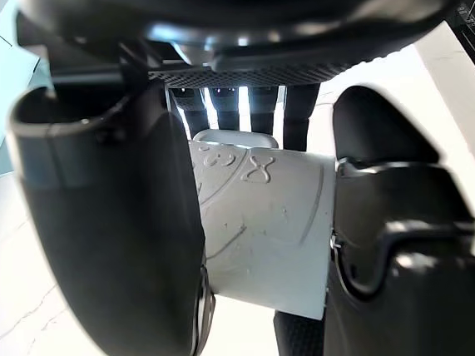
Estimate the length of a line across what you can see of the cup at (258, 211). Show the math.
Real span ≈ 5.7 cm
Edges: (250, 302), (264, 147)
Apparent span = sqrt((264 - 250)^2 + (302 - 147)^2) = 156 px
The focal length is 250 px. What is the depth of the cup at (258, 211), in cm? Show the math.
Depth = focal length * real span / apparent span = 250 * 5.7 / 156 = 9.1 cm
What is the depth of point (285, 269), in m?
0.084
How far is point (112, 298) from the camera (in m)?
0.051
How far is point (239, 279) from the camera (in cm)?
8.5
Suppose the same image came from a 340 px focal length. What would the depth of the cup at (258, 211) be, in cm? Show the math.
Depth = focal length * real span / apparent span = 340 * 5.7 / 156 = 12.4 cm
